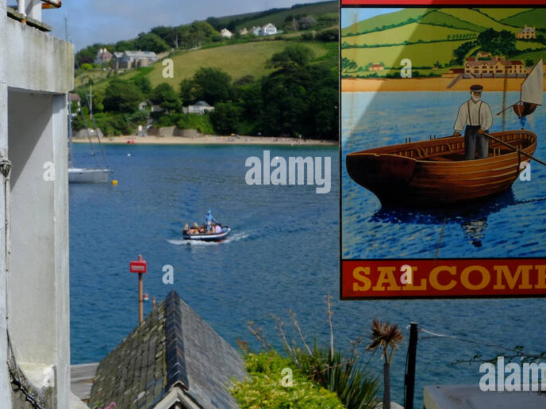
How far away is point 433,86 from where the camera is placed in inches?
191

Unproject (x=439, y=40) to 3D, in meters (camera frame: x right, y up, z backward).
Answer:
(0.89, 0.88, -4.82)

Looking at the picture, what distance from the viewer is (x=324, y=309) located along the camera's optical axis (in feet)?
127

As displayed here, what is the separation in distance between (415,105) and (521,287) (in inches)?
45.9

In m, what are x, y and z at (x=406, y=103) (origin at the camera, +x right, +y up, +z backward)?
(0.73, 0.55, -4.87)

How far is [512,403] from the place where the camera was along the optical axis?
9308mm

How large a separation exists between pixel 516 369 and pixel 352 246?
25.5ft

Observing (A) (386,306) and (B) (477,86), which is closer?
(B) (477,86)

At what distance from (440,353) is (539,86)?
27032 mm

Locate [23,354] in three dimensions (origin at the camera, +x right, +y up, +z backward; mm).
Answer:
(-2228, -1344, -8071)

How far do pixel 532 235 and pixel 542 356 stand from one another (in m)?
7.68

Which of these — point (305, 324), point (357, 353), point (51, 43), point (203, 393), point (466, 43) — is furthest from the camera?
point (305, 324)

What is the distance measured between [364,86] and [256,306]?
36.5m

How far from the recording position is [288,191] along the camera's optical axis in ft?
256

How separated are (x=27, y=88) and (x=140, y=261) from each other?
21.5 metres

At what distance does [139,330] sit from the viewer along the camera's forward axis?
632 inches

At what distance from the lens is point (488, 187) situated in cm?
495

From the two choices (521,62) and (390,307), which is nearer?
(521,62)

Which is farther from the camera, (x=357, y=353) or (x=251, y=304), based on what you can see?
(x=251, y=304)

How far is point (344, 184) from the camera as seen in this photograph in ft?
16.2

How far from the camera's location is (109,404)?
476 inches

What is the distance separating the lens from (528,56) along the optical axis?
4837mm

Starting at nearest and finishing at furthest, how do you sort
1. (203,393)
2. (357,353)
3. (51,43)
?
(51,43) < (203,393) < (357,353)
